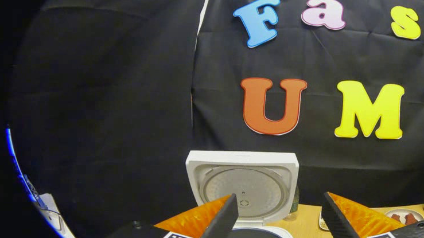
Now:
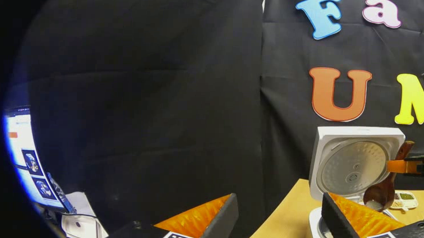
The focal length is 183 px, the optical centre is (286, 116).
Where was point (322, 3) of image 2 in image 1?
[260, 8]
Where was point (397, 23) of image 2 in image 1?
[340, 24]
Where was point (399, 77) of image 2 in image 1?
[340, 84]
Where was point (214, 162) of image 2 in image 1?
[149, 174]
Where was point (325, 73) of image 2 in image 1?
[256, 83]
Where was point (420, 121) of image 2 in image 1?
[366, 134]
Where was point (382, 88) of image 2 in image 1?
[320, 98]
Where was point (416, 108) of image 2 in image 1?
[360, 118]
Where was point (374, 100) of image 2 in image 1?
[311, 111]
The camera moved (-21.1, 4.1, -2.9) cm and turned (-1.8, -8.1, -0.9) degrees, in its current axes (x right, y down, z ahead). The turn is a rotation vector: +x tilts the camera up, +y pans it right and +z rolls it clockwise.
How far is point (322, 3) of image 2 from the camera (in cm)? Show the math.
Match in image 1: (260, 8)
Lens distortion: too large to triangulate
Estimated depth ~ 82.9 cm
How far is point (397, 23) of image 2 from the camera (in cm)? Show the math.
Match in image 1: (340, 24)
Lens distortion: too large to triangulate
Estimated depth ~ 72.2 cm
